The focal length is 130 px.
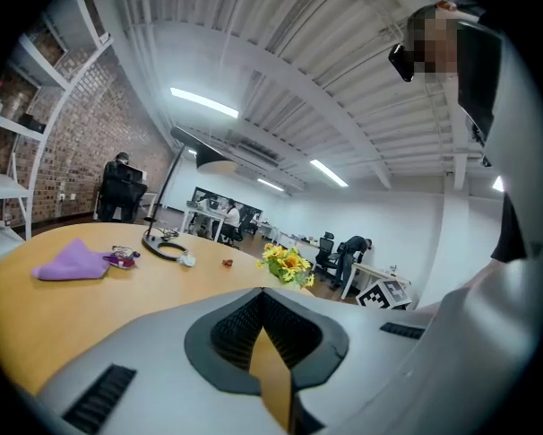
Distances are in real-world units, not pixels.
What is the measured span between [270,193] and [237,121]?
11.809ft

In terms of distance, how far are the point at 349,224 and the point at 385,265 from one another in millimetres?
1483

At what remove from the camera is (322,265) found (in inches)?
133.24

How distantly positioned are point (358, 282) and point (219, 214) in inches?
146.75

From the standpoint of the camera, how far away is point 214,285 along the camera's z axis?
0.39m

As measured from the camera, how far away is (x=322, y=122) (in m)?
2.17

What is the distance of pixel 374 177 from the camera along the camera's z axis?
3.24m

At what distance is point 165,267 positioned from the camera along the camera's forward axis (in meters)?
0.35

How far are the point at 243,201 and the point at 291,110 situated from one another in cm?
413.2

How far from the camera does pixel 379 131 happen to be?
1.77 m

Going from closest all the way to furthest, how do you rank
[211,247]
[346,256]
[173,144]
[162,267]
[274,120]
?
[162,267], [211,247], [274,120], [346,256], [173,144]

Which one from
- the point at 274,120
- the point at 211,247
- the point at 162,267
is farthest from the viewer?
the point at 274,120

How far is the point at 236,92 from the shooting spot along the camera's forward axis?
6.422 ft

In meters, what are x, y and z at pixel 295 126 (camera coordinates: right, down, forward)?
(0.507, -1.907, 2.523)

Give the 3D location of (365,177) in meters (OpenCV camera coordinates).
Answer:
(2.730, -1.172, 3.475)

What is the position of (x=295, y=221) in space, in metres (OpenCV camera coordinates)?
(1.022, 0.193, 5.815)

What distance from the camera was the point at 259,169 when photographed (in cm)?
515.8

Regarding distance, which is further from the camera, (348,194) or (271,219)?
(271,219)

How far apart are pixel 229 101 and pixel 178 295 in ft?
10.76

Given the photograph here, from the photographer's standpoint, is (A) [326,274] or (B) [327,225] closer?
(A) [326,274]

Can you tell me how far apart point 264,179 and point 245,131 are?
9.035ft

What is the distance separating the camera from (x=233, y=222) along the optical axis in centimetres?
292.2

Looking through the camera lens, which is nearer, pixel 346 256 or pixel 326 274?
pixel 346 256
